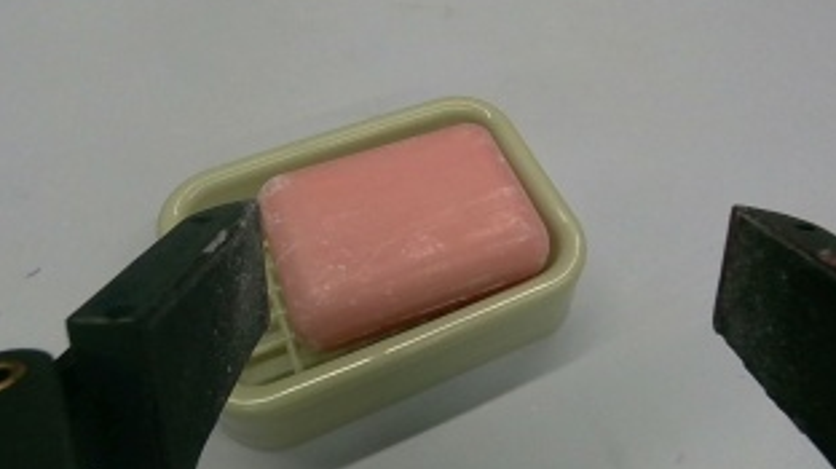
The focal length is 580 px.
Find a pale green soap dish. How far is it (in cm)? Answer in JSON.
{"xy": [306, 392], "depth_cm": 15.3}
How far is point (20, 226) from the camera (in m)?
0.214
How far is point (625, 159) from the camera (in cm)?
24.0
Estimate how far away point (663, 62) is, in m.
0.274
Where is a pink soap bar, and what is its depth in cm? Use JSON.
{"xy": [403, 226], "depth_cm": 16.6}
